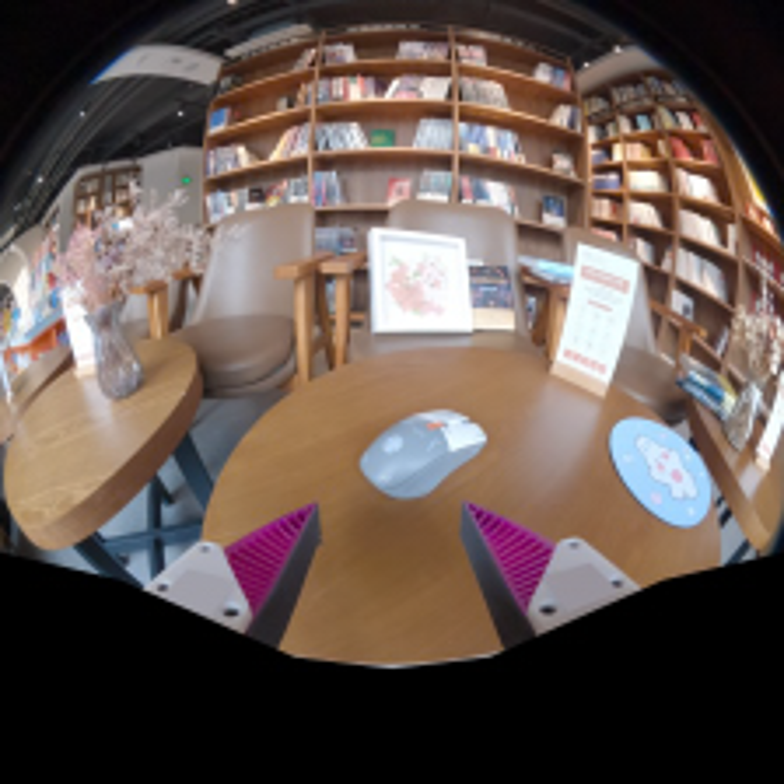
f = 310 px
Vertical direction in the photo, the white sign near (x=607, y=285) to the mouse: down.
Taking the mouse as reference, the white sign appears on the right side in the photo.
